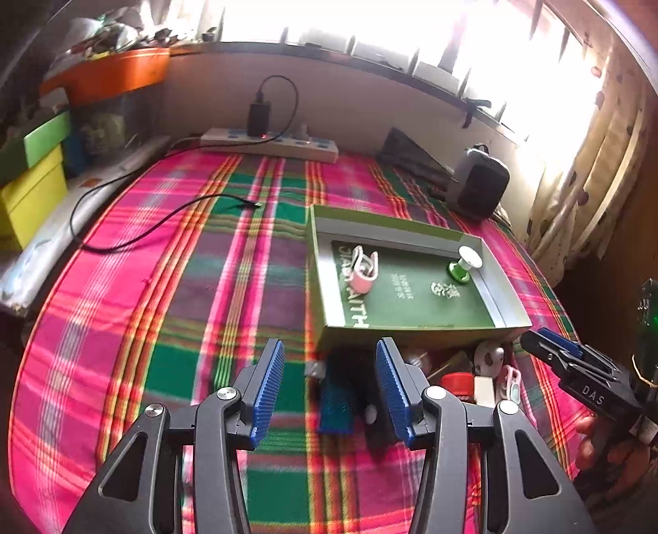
Compute the depth of pixel (510, 229) in camera coordinates.
A: 50.1 centimeters
B: 177.7 centimeters
C: 94.3 centimeters
A
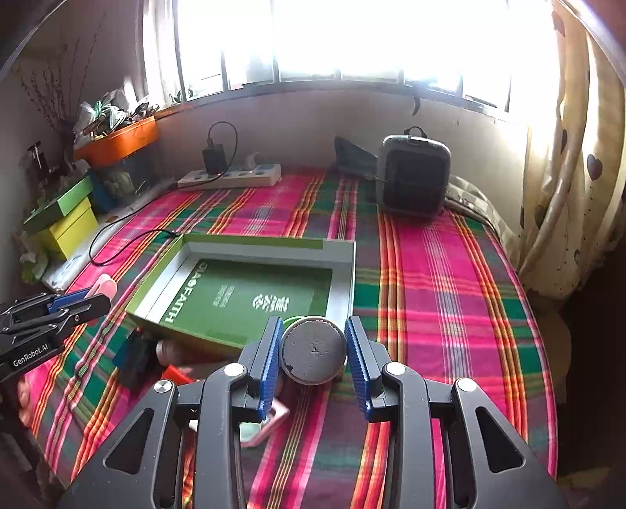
Compute the depth of pixel (367, 174) in camera coordinates.
A: 49.1 centimeters
B: 76.8 centimeters
A
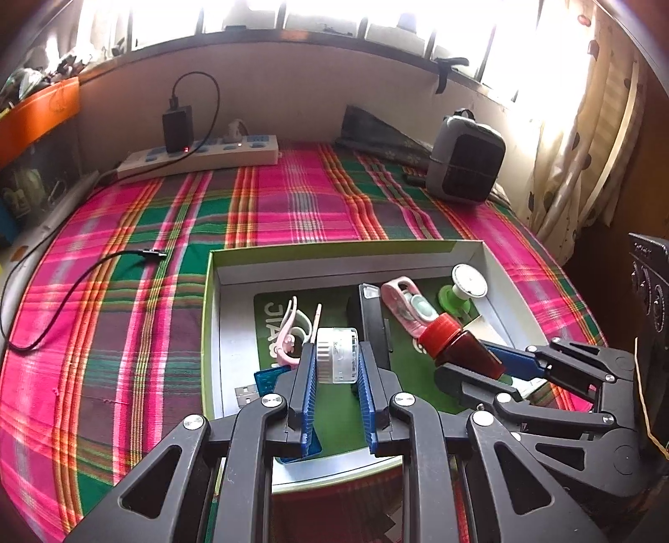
Compute the depth of pixel (457, 262) in camera coordinates.
A: 65.3 centimeters
B: 39.3 centimeters
C: 14.2 centimeters
D: 23.7 centimeters
D
